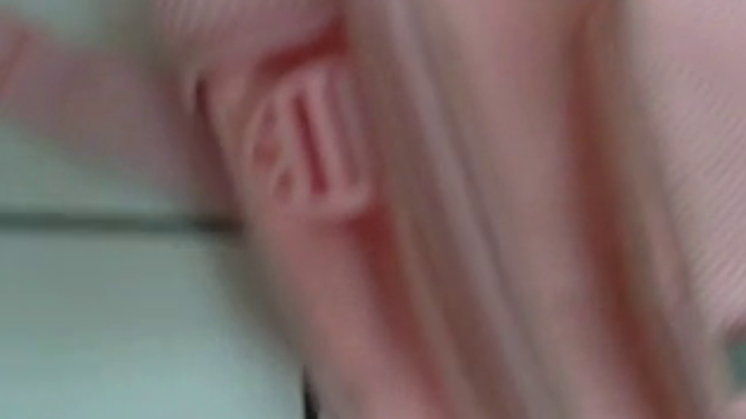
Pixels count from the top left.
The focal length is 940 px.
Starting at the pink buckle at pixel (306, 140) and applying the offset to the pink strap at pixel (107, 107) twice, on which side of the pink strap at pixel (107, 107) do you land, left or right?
left
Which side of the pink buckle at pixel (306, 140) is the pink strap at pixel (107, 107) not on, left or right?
right
